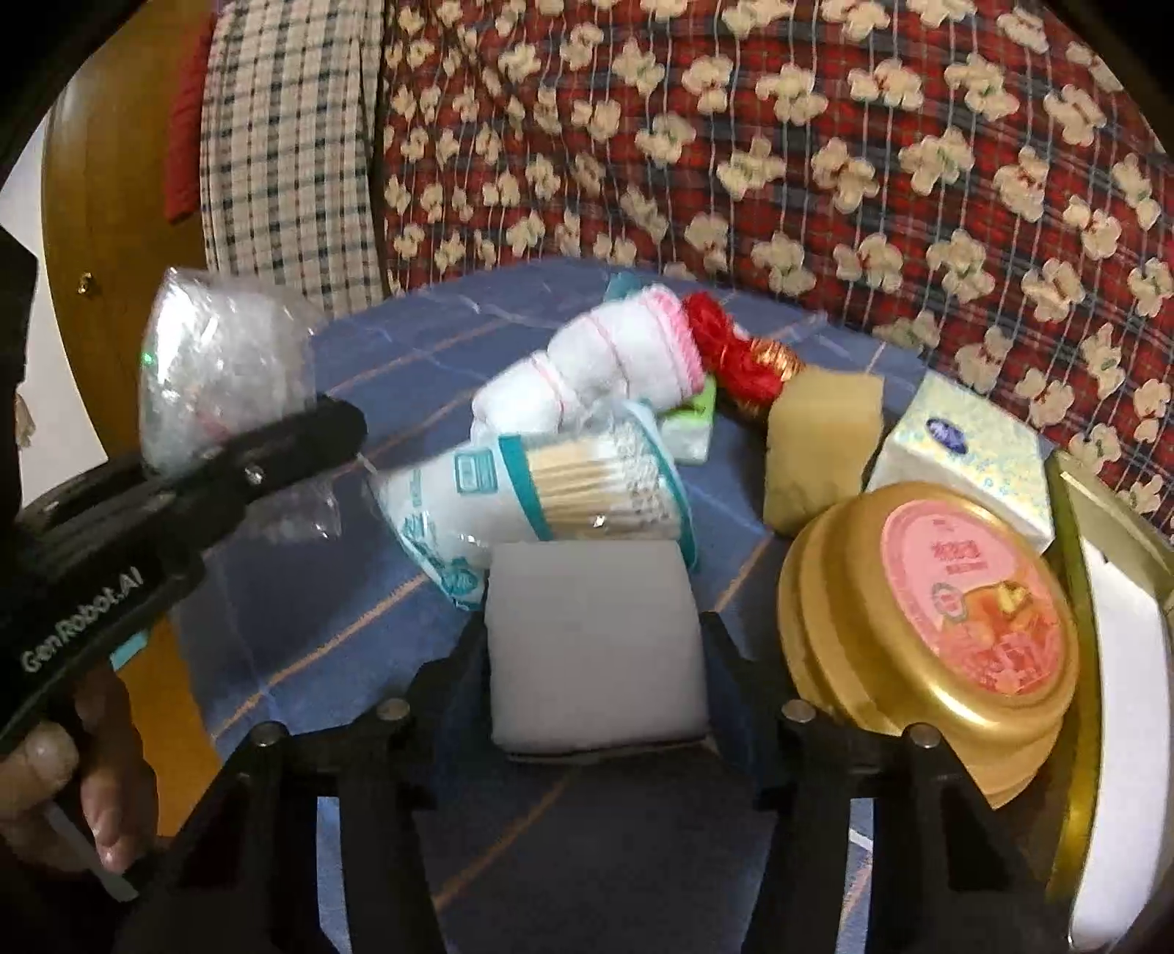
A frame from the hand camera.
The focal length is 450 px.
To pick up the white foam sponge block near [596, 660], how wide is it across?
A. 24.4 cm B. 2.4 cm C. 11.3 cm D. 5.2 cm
D

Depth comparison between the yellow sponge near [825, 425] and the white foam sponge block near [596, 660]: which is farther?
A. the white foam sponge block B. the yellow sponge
B

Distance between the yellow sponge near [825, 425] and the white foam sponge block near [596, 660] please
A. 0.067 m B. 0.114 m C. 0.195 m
B

